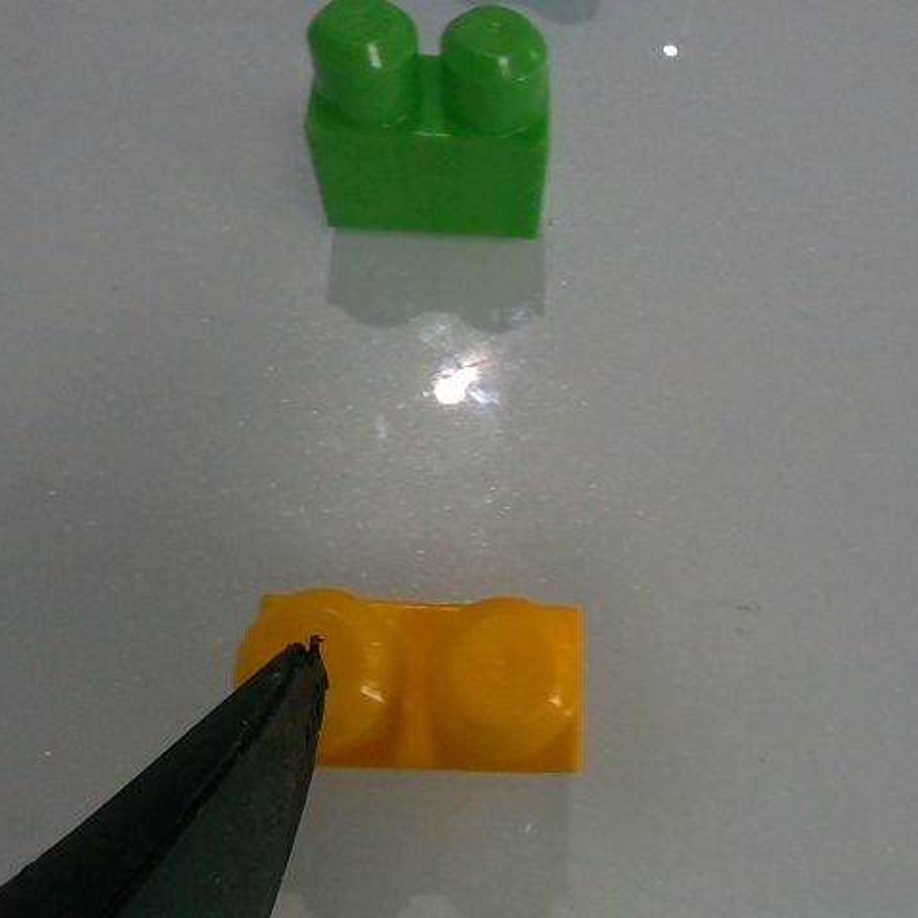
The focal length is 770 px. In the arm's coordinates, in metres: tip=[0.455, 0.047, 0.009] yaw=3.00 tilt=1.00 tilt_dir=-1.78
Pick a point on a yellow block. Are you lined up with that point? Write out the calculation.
Yellow block: at (419, 681)
Going straight down, the gripper lands at: (570, 680)
Gap right in the picture ≈ -0.026 m
Gap up in the picture ≈ 0.000 m
Picture right, in the arm's axes = (cos(yaw), sin(yaw)) = (cos(3.00), sin(3.00)) = (-0.990, 0.141)
Picture up, in the arm's axes = (-sin(yaw), cos(yaw)) = (-0.141, -0.990)
Move = gap right · picture right + gap up · picture up = -0.026 · (-0.990, 0.141) + 0.000 · (-0.141, -0.990) = (0.026, -0.004) m
Goal = tip + move = (0.455, 0.047) + (0.026, -0.004) = (0.481, 0.043) m
Length of the move = √(0.026² + (-0.004)²) = 0.026 m
Lined up (within 0.02 m)? 0.026 ≥ 0.02, so no
